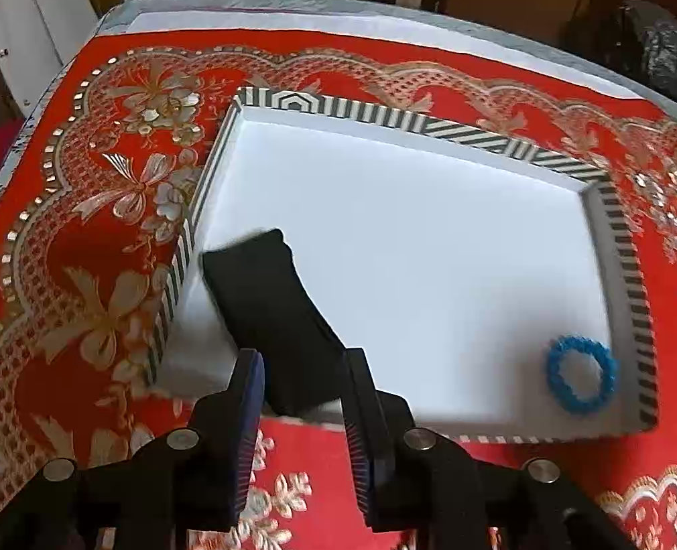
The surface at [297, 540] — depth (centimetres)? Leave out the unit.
19.2
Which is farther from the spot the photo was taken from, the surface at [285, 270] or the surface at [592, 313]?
surface at [592, 313]
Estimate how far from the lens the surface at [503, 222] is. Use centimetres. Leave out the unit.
30.5
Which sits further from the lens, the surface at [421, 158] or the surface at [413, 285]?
surface at [421, 158]
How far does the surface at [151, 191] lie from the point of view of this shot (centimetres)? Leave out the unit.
27.4
